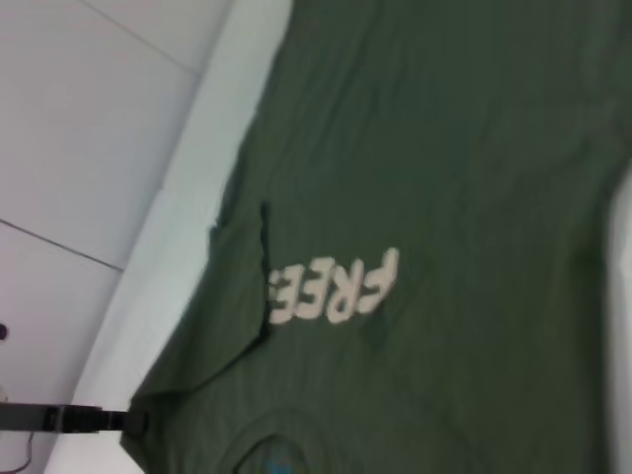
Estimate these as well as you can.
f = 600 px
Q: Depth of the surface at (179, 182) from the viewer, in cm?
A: 93.0
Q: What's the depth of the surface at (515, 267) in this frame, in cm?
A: 33.4
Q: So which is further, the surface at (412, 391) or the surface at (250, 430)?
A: surface at (250, 430)
